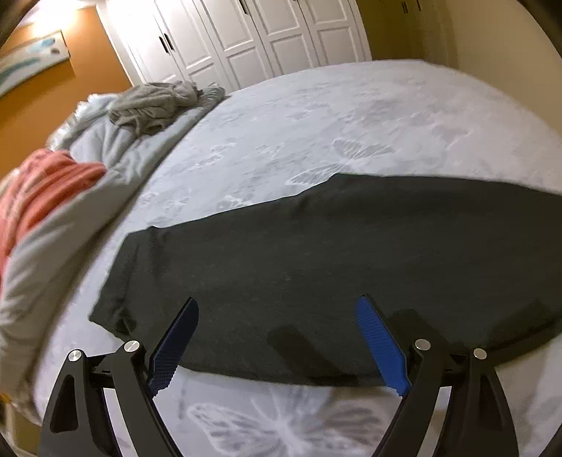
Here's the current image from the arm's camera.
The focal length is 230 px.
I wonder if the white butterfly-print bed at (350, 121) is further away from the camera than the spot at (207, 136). no
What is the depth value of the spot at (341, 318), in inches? Somewhere near 6.0 in.
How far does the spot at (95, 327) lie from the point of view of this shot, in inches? Roughly 8.9 in from the viewpoint.
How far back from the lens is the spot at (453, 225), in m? Estimated at 0.166 m.
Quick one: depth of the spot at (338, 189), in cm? Roughly 23.2 cm from the viewpoint.
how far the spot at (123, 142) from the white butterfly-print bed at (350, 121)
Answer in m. I'd say 0.921 m.
